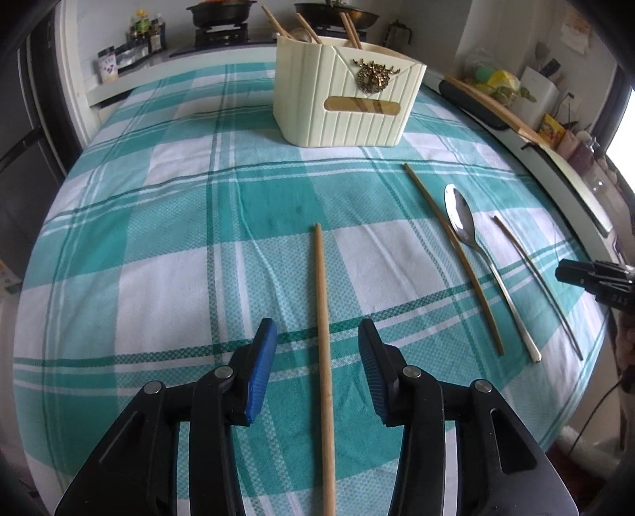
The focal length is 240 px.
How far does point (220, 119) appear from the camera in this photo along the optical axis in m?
0.289

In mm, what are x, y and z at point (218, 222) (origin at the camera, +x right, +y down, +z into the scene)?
(-79, -33, 188)

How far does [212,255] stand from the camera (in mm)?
172

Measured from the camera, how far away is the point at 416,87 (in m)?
0.218

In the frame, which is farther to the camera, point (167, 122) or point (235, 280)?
point (167, 122)

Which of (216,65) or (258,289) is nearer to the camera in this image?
(258,289)

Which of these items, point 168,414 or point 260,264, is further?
point 260,264

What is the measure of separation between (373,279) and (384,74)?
0.214m

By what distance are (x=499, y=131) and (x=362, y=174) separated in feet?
1.595

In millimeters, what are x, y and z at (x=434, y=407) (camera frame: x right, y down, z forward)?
(35, 42, 57)

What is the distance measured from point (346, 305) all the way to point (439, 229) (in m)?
0.131

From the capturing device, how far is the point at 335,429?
0.388ft

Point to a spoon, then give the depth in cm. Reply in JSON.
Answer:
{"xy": [462, 222], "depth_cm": 21.3}

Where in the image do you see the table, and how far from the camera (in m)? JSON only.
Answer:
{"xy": [159, 238], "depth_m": 0.173}

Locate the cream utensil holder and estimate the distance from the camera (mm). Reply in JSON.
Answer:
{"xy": [341, 115], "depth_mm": 235}

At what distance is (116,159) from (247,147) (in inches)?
7.65

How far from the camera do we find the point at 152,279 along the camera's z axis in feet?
0.505

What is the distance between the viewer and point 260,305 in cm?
15.7

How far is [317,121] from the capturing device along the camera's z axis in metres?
0.234

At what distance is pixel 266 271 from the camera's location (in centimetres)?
17.1
